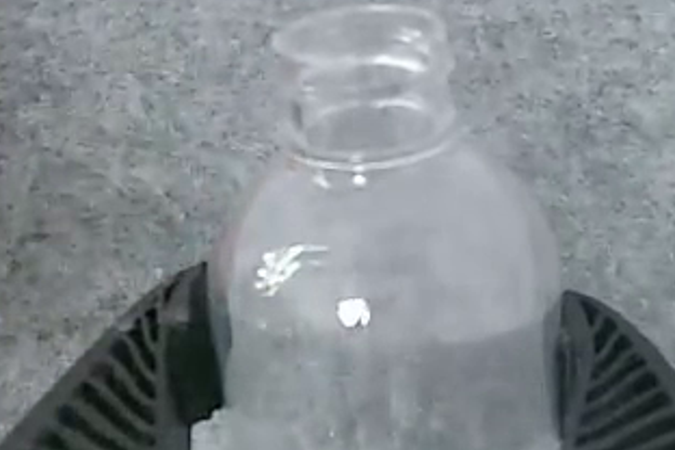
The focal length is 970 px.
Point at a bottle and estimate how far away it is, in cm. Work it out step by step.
Location: (332, 388)
Edges: (217, 332), (552, 332)
Apparent size = 552 - 217 = 335 px
Actual size: about 4.5 cm
Depth = focal length * actual size / apparent size = 970 * 4.5 / 335 = 13.0 cm
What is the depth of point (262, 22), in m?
0.276
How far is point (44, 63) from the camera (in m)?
0.271
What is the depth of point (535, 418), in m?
0.131
